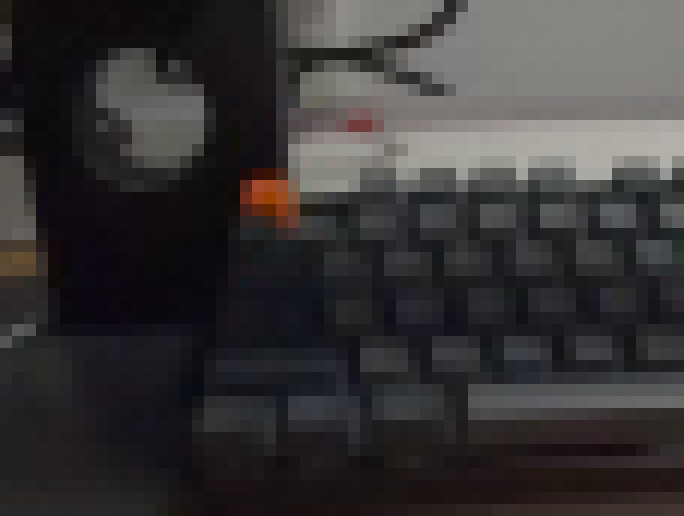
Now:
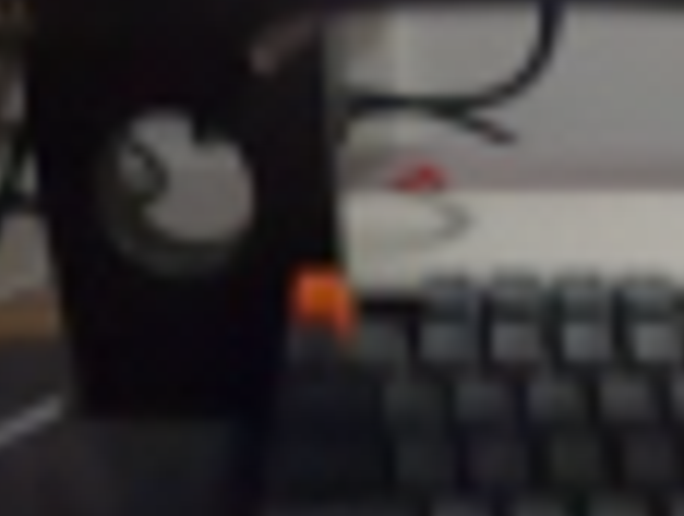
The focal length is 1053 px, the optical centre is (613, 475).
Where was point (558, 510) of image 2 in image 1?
[471, 343]
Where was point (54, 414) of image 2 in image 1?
[28, 332]
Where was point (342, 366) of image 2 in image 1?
[284, 244]
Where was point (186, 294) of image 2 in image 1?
[148, 205]
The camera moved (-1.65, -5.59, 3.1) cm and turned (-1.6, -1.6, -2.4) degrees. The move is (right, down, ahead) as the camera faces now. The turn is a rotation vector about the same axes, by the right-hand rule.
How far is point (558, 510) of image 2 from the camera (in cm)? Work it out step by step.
Same point in image 1: (471, 343)
Lens distortion: small
Corrected for the turn = (471, 343) rotated by (1.6, 1.6, 2.4) degrees = (507, 308)
Parallax in y = 308 - 510 = -202 px
Pixels from centre = 308 - 475 = -167 px
Depth = (focal length · move down - pixels from centre · move ahead) / parallax = (1053 · (-5.59) - (-167) · 3.1) / (-202) = (-5886.27 - (-517.7)) / (-202) = -5368.57 / (-202) = 26.6 cm
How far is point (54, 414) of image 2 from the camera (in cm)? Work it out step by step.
Same point in image 1: (28, 332)
Lens distortion: too large to triangulate
Estimated depth ≈ 35.2 cm
